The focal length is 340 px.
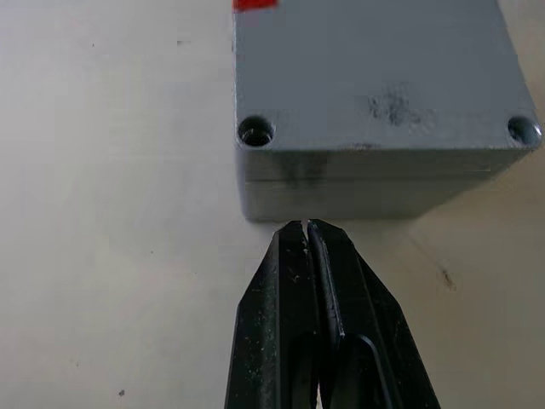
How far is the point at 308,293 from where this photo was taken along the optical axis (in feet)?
0.213

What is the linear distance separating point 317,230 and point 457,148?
0.038 m

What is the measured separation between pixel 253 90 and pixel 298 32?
0.072ft

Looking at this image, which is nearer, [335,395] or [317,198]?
[335,395]

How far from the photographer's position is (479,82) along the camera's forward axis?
3.30 inches

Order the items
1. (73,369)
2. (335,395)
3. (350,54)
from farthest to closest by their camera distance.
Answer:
(73,369), (350,54), (335,395)

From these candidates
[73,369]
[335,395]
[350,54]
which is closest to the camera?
[335,395]

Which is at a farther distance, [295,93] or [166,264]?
[166,264]

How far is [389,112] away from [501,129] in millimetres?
27

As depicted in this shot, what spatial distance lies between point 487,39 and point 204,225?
0.101 m

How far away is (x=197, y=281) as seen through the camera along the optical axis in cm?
11.2

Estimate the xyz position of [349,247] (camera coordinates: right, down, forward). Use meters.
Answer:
(0.018, 0.010, 0.078)

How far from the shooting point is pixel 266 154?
0.075 meters

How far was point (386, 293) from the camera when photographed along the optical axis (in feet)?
0.221

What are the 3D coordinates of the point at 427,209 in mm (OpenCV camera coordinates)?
(52, 2, 111)

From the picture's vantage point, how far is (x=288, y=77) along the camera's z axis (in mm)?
81

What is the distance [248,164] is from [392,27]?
0.053m

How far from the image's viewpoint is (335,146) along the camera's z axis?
74mm

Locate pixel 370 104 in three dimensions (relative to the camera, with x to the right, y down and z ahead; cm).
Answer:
(2.3, -2.3, 7.9)

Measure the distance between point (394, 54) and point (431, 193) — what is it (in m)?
0.042

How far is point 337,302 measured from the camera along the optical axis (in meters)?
0.062

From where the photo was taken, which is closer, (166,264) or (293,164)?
(293,164)

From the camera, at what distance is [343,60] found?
84mm
